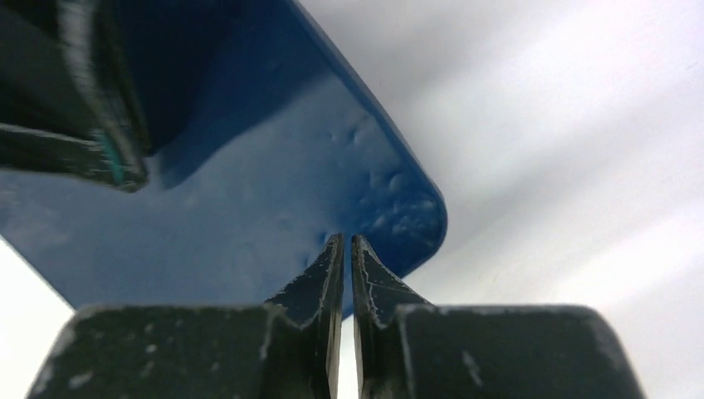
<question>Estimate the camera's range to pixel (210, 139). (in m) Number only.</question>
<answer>0.170</answer>
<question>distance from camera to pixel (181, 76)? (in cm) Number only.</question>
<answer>16.6</answer>
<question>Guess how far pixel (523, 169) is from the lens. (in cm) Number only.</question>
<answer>23.3</answer>
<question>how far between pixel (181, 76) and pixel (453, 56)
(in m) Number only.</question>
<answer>0.155</answer>
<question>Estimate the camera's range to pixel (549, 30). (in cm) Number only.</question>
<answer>21.8</answer>
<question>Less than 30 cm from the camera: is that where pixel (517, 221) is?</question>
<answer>Yes.</answer>
